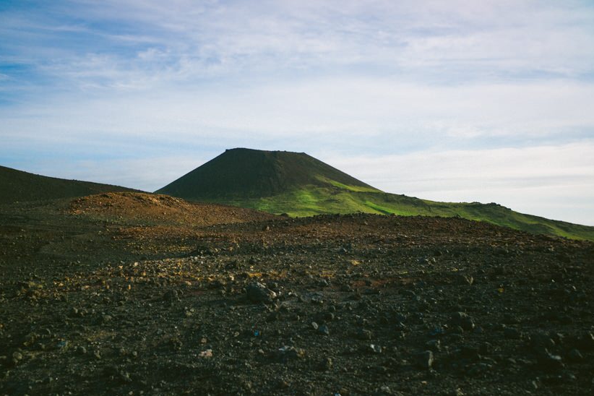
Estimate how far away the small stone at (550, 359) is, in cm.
519.9
